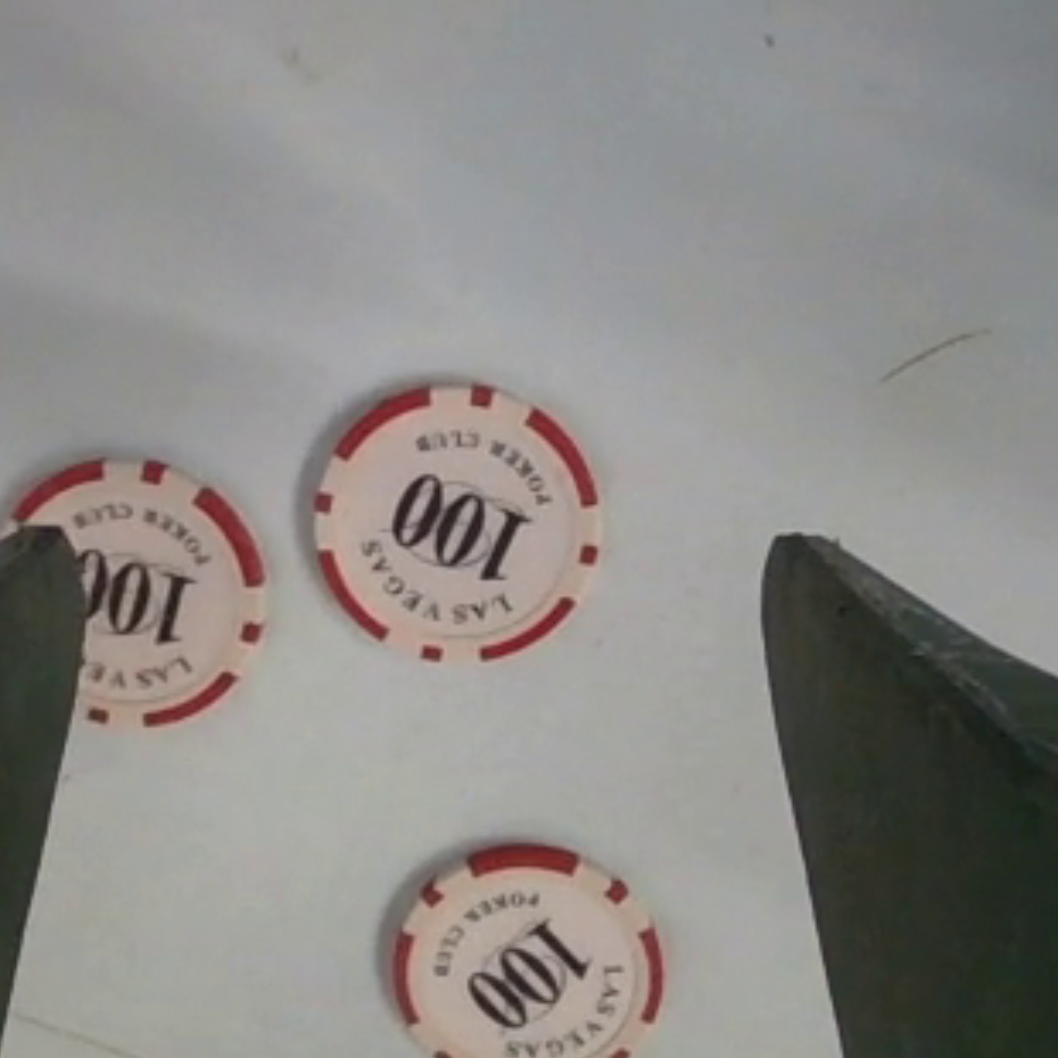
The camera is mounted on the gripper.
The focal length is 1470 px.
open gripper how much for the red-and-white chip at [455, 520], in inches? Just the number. 1.6
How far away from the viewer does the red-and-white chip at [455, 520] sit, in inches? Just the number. 8.2
